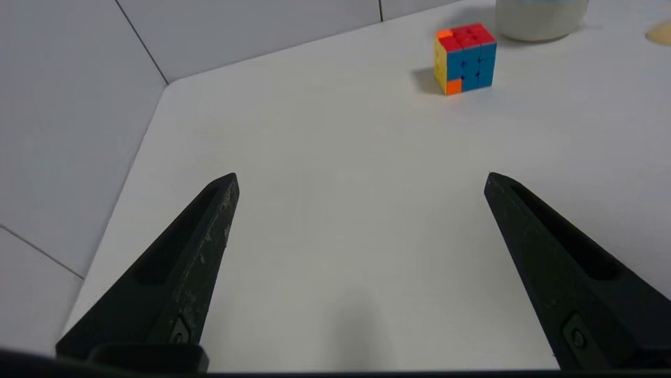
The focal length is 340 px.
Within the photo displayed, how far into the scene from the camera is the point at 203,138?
1.470ft

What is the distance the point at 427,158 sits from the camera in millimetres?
339

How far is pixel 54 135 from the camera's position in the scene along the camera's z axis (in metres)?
0.340

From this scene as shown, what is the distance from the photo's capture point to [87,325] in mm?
62

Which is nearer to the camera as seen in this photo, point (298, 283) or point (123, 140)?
point (298, 283)

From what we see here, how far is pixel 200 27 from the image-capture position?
1.804 ft

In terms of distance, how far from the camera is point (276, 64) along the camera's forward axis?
547 mm

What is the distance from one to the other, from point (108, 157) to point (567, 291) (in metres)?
0.464

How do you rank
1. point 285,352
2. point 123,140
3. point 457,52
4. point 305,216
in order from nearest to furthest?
point 285,352
point 305,216
point 457,52
point 123,140

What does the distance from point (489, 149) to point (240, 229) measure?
25.4cm

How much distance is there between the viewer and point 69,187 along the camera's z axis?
342 mm

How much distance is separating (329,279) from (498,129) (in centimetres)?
23.0

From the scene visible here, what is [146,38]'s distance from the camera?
1.776ft

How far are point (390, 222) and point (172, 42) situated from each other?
1.603 ft

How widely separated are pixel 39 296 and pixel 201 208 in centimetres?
30.1

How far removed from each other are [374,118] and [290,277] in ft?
0.699

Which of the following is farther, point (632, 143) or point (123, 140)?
point (123, 140)

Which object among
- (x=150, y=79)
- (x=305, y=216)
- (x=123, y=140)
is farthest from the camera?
(x=150, y=79)

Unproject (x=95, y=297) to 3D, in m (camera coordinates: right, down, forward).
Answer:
(-0.220, 0.104, 0.312)

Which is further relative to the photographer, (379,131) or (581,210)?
(379,131)

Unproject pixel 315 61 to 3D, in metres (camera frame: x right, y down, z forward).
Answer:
(-0.026, -0.196, 0.531)

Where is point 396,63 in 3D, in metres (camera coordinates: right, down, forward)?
(0.090, -0.172, 0.473)

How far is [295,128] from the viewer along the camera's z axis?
0.420 metres
